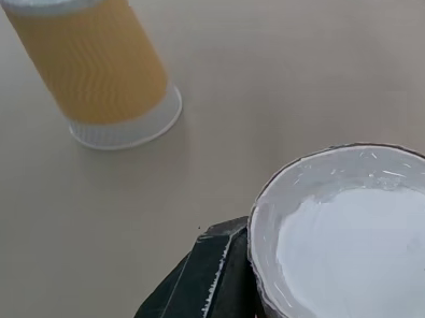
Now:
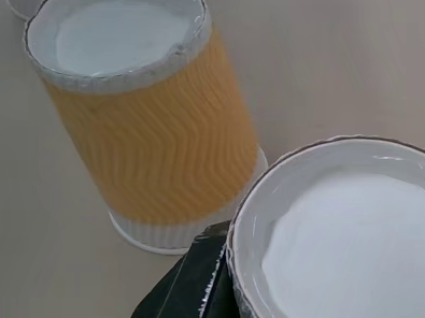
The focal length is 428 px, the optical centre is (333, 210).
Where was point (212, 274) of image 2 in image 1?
on the gripper
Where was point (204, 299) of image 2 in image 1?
on the gripper
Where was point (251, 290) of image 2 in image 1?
moved
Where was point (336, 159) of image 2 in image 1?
moved
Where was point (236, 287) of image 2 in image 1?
on the gripper
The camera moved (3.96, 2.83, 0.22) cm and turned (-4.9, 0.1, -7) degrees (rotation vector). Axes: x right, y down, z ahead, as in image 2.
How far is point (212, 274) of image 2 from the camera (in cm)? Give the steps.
Same point in image 1: it moves with the camera, so can't triangulate
Estimated depth ≈ 6.8 cm
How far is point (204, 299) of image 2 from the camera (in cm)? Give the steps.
Same point in image 1: it moves with the camera, so can't triangulate
Estimated depth ≈ 6.3 cm
